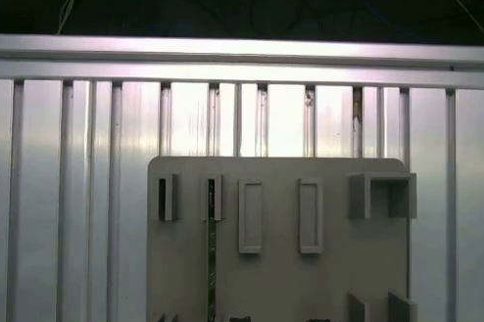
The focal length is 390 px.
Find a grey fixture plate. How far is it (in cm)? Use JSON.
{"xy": [312, 229], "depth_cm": 30.1}
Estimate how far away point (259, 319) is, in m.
0.306
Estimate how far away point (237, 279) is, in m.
0.306
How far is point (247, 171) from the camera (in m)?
0.308
